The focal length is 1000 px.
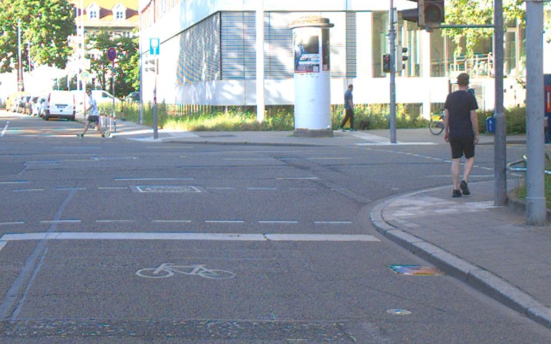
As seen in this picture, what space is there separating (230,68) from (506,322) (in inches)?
1577

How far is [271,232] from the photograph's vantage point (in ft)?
38.6

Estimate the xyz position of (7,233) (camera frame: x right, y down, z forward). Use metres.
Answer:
(-3.10, 0.69, 11.40)

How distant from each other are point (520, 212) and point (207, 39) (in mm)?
39415

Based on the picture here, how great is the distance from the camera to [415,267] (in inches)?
382

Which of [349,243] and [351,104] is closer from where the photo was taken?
[349,243]

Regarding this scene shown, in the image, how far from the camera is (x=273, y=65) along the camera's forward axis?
47349mm

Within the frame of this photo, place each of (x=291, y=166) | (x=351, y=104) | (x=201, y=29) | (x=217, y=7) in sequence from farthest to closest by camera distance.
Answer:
(x=201, y=29), (x=217, y=7), (x=351, y=104), (x=291, y=166)

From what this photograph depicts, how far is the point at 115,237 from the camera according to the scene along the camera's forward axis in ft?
36.3

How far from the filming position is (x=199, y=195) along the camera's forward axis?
51.2 feet

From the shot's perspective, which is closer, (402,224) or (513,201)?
(402,224)

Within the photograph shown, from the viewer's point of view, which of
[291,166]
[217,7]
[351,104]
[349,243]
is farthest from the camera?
[217,7]

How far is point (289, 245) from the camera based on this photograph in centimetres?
1084

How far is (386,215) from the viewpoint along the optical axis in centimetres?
1347

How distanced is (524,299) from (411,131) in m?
30.3

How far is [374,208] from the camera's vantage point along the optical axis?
14.5 meters

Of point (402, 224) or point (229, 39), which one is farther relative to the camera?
point (229, 39)

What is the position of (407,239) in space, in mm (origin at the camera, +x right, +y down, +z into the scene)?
(1466, 715, 11402)

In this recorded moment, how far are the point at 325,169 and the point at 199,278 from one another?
12350mm

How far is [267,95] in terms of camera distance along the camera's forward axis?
47261 mm

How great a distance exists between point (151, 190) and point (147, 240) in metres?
5.12

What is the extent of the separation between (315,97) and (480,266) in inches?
1072

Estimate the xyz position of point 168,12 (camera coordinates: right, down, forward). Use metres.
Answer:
(-7.62, -10.90, 70.61)
